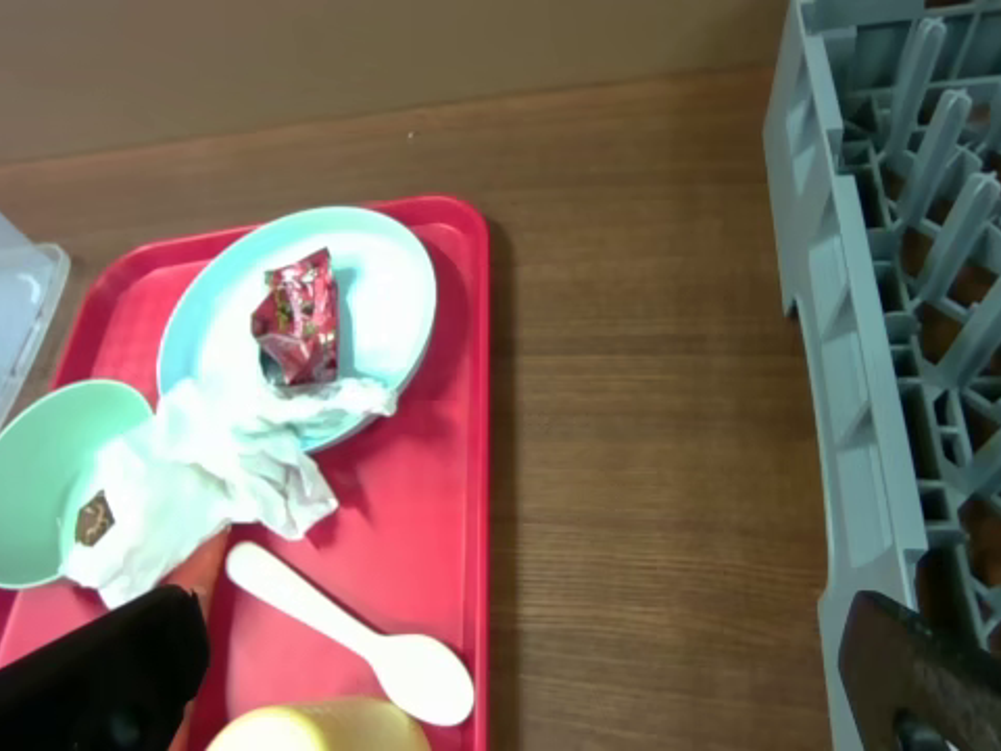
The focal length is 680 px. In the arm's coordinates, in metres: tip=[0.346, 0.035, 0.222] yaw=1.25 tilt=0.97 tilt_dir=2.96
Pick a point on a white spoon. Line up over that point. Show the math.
White spoon: at (424, 676)
Spot straight below the gripper: (618, 723)
Offset right in the image ~ -0.086 m
Offset up in the image ~ 0.018 m
Image right, in the arm's axes = (cos(yaw), sin(yaw)) = (cos(1.25), sin(1.25)) = (0.315, 0.949)
Image up, in the arm's axes = (-sin(yaw), cos(yaw)) = (-0.949, 0.315)
Move = offset right * image right + offset up * image up = -0.086 * (0.315, 0.949) + 0.018 * (-0.949, 0.315) = (-0.044, -0.076) m
Target = tip + move = (0.346, 0.035) + (-0.044, -0.076) = (0.302, -0.041) m
Length of the move = sqrt((-0.044)**2 + (-0.076)**2) = 0.088 m
Lined up before the move (within 0.02 m)? 0.088 >= 0.02, so no
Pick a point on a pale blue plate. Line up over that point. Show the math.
Pale blue plate: at (382, 261)
Spot straight below the gripper: (618, 723)
Offset right in the image ~ -0.135 m
Offset up in the image ~ 0.266 m
Image right, in the arm's axes = (cos(yaw), sin(yaw)) = (cos(1.25), sin(1.25)) = (0.315, 0.949)
Image up, in the arm's axes = (-sin(yaw), cos(yaw)) = (-0.949, 0.315)
Move = offset right * image right + offset up * image up = -0.135 * (0.315, 0.949) + 0.266 * (-0.949, 0.315) = (-0.295, -0.044) m
Target = tip + move = (0.346, 0.035) + (-0.295, -0.044) = (0.051, -0.009) m
Length of the move = sqrt((-0.295)**2 + (-0.044)**2) = 0.298 m
Lined up before the move (within 0.02 m)? 0.298 >= 0.02, so no
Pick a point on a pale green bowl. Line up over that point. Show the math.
Pale green bowl: at (30, 489)
Spot straight below the gripper: (618, 723)
Offset right in the image ~ -0.334 m
Offset up in the image ~ 0.120 m
Image right, in the arm's axes = (cos(yaw), sin(yaw)) = (cos(1.25), sin(1.25)) = (0.315, 0.949)
Image up, in the arm's axes = (-sin(yaw), cos(yaw)) = (-0.949, 0.315)
Move = offset right * image right + offset up * image up = -0.334 * (0.315, 0.949) + 0.120 * (-0.949, 0.315) = (-0.219, -0.279) m
Target = tip + move = (0.346, 0.035) + (-0.219, -0.279) = (0.127, -0.244) m
Length of the move = sqrt((-0.219)**2 + (-0.279)**2) = 0.355 m
Lined up before the move (within 0.02 m)? 0.355 >= 0.02, so no
